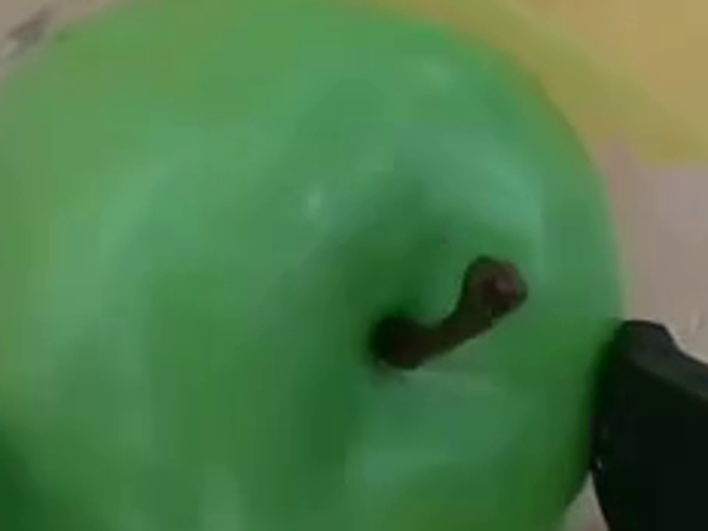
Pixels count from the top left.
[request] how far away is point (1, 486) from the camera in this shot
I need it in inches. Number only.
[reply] 3.2
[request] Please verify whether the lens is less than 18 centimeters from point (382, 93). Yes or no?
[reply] yes
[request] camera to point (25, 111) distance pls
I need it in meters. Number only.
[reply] 0.087
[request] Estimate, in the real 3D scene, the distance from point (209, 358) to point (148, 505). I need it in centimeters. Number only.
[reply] 1.3
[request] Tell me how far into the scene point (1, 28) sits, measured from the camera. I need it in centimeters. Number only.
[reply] 14.1
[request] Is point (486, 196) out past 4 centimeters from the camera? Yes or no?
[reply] yes
